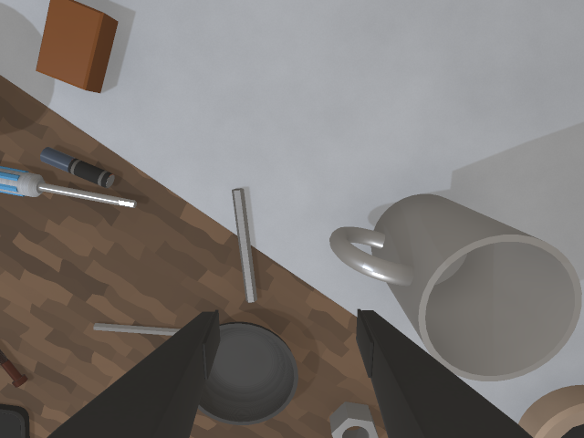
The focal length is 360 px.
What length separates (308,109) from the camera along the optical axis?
230 millimetres

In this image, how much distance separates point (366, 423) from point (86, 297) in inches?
8.95

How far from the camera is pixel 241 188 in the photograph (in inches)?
9.44

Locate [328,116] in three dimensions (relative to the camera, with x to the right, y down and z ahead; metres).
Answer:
(0.023, -0.066, 0.231)

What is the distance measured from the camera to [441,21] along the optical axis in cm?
21.7

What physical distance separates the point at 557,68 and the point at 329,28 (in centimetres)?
14.5

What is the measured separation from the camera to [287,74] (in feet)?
0.74

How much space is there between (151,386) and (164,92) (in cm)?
20.3

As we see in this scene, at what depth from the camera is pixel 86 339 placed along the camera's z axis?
27.0 cm

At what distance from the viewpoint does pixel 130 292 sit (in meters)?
0.26

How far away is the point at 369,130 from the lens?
23.3 centimetres

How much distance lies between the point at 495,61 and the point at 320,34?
110 mm

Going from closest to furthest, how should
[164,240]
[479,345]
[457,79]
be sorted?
[479,345]
[457,79]
[164,240]

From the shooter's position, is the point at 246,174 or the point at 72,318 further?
the point at 72,318

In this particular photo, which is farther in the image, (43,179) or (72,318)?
(72,318)

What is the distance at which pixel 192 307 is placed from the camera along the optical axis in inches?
10.36

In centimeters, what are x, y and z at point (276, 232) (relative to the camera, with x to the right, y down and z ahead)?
(-1.1, 0.9, 24.9)
